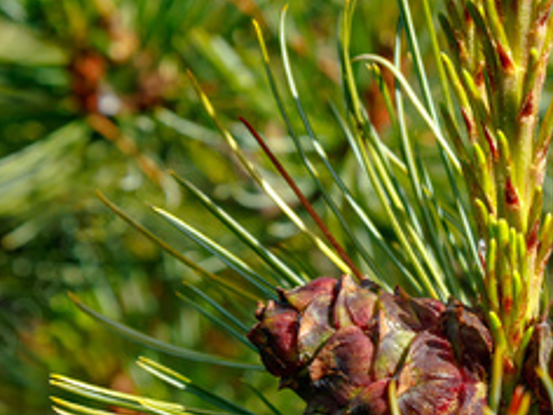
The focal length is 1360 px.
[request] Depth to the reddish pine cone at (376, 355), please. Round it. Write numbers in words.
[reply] Twenty-eight centimetres.
